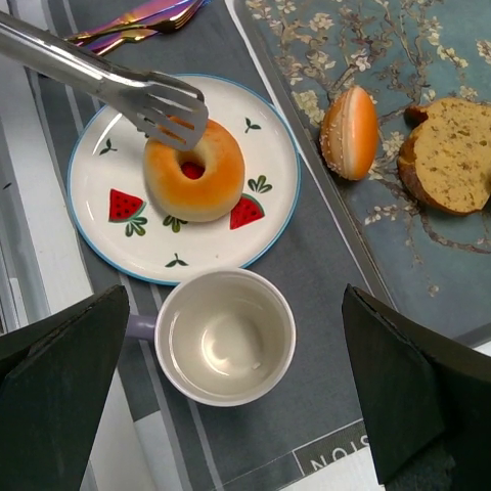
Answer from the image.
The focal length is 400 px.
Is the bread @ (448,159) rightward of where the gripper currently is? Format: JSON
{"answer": true}

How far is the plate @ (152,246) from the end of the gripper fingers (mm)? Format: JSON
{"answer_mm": 213}

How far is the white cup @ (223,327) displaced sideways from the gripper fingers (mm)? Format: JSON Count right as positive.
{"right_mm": -17}

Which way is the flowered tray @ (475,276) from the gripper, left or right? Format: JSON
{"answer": "right"}

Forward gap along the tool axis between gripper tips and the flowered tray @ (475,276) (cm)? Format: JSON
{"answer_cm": 12.1}

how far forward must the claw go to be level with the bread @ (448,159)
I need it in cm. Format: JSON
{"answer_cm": 20.3}

